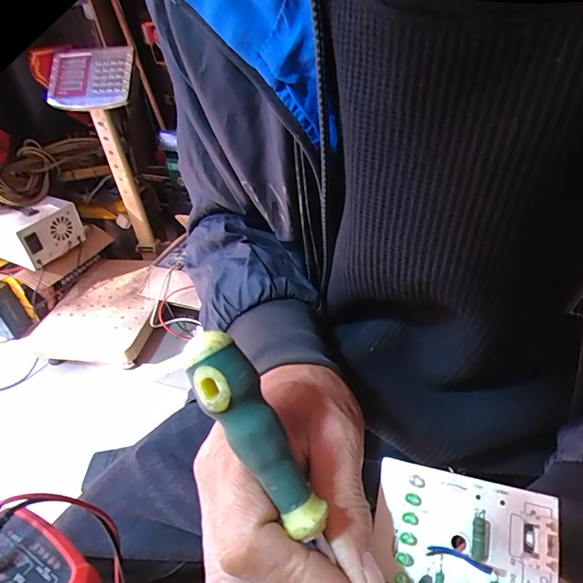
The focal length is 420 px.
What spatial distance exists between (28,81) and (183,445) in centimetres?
138.2

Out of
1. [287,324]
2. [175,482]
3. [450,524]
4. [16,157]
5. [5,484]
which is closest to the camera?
[450,524]

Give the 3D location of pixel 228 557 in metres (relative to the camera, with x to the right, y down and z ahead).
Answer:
(-0.022, 0.092, 0.144)

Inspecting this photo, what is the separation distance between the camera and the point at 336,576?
0.492 ft

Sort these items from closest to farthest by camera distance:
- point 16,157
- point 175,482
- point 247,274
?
point 247,274
point 175,482
point 16,157

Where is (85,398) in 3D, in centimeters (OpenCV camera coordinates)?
(-54.6, 28.3, 110.8)

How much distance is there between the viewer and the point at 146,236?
1417mm

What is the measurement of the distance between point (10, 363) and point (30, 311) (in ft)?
0.607

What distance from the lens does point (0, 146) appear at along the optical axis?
4.405ft

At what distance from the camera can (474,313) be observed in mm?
225

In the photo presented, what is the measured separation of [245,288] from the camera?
0.290m

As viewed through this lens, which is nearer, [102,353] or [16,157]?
[102,353]

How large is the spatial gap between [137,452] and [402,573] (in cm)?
39.2

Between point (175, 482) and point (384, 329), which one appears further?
point (175, 482)

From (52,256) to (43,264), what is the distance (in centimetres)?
3.4

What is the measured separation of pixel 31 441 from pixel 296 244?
3.718 ft

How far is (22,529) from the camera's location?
0.252m

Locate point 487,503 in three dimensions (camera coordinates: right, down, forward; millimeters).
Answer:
(84, 91, 179)

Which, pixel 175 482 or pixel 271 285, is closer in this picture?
pixel 271 285

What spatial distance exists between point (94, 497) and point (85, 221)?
3.580ft

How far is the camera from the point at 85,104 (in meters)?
1.120

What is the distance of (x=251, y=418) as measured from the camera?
0.154m

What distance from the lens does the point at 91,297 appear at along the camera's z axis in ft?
4.183
